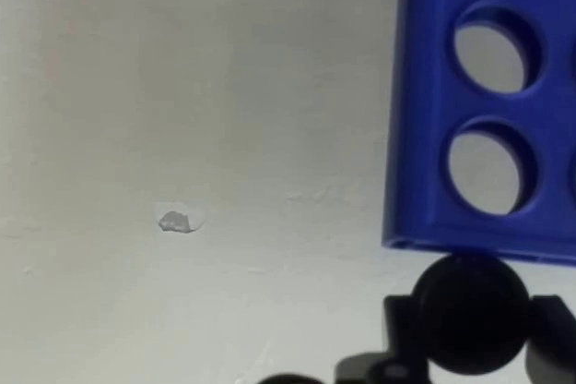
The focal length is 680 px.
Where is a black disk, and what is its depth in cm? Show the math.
Position in the image: (472, 314)
Edge pixels: (462, 253), (486, 373)
Size in the image = √((486 − 462)² + (373 − 253)²) = 122 px
Physical size ≈ 3.0 cm
Distance from the camera = focal length × physical size / size in the image = 680 × 3.0 / 122 = 16.7 cm
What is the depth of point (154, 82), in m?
0.272
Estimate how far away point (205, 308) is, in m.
0.268
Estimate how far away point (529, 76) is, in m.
0.175
